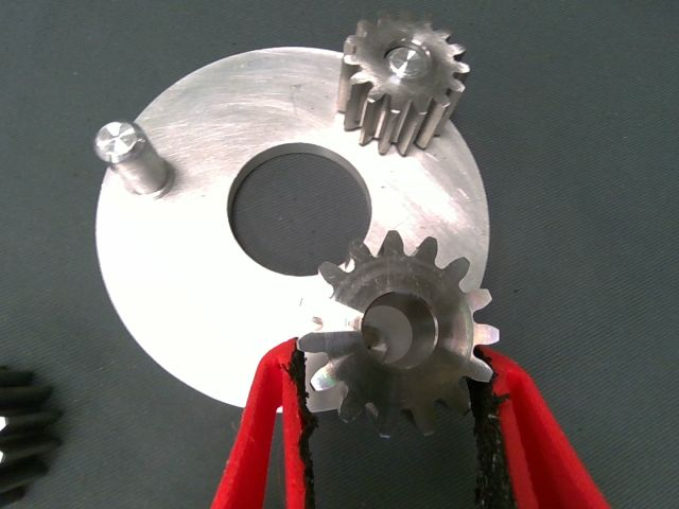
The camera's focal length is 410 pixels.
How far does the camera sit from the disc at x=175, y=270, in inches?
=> Its depth is about 5.3 inches.
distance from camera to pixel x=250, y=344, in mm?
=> Maybe 131 millimeters.
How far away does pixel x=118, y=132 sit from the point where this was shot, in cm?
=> Maybe 11.8 centimeters.
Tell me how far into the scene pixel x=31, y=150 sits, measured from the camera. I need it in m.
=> Close to 0.148 meters.
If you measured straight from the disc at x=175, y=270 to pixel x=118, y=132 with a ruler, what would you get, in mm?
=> Approximately 45 millimeters.
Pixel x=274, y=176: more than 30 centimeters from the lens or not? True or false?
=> false
